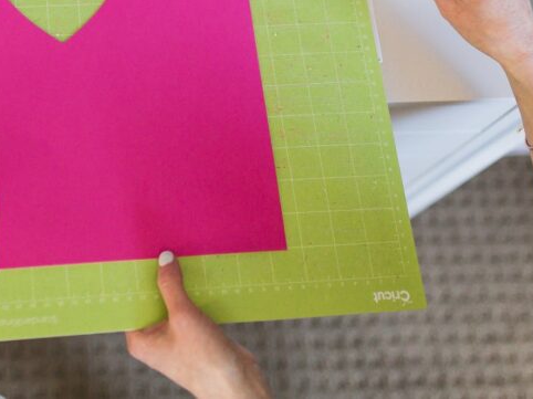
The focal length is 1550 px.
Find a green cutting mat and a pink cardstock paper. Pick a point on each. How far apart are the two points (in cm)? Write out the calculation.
Green cutting mat: at (305, 153), depth ≈ 123.4 cm
Pink cardstock paper: at (132, 109), depth ≈ 122.8 cm
Difference across the image ≈ 14.2 cm
Depth difference = 123.4 - 122.8 = 0.6 cm
Distance = √(difference across the image² + depth difference²) = √(14.2² + 0.6²) = 14.2 cm
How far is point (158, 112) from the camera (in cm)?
123.1
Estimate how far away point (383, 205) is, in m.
1.23
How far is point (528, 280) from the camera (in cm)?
172.2
